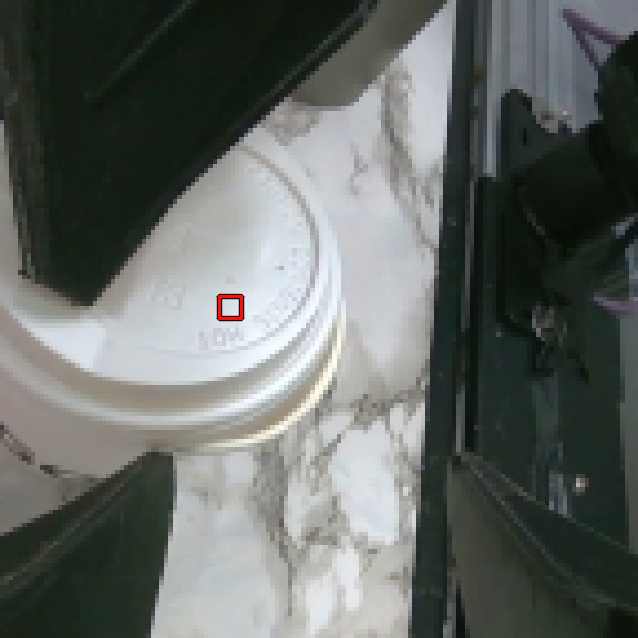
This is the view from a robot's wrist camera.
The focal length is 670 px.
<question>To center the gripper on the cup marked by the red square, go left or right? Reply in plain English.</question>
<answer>In the photo, the cup marked by the red square is found to the left of the gripper.</answer>
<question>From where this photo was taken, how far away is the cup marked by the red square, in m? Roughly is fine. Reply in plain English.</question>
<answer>Looking through the camera, the cup marked by the red square is about 0.15 m away.</answer>
